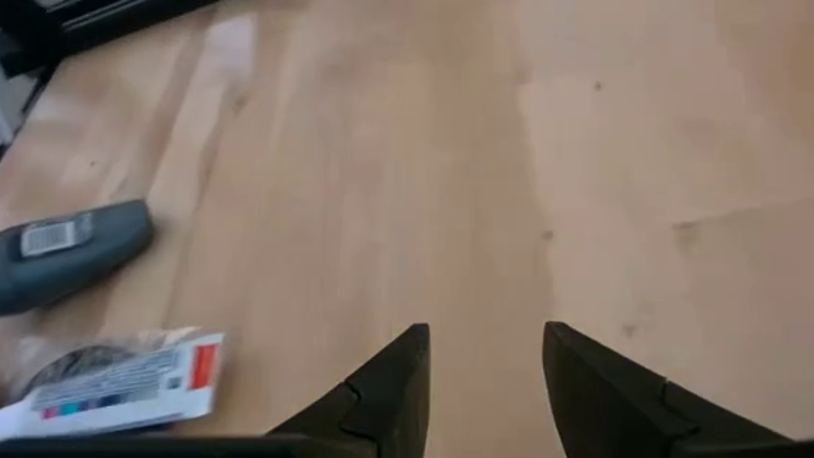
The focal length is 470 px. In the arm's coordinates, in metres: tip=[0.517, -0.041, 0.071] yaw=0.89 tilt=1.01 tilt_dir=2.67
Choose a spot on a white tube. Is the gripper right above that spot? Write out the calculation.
White tube: pixel (104, 388)
Where the gripper would land: (529, 418)
Offset right in the image ~ -0.169 m
Offset up in the image ~ 0.020 m
Image right, in the arm's axes = (cos(yaw), sin(yaw)) = (cos(0.89), sin(0.89)) = (0.629, 0.777)
Image up, in the arm's axes = (-sin(yaw), cos(yaw)) = (-0.777, 0.629)
Move = offset right * image right + offset up * image up = -0.169 * (0.629, 0.777) + 0.020 * (-0.777, 0.629) = (-0.122, -0.119) m
Target = tip + move = (0.517, -0.041) + (-0.122, -0.119) = (0.395, -0.160) m
Length of the move = sqrt((-0.122)**2 + (-0.119)**2) = 0.170 m
Lined up (within 0.02 m)? 0.170 >= 0.02, so no
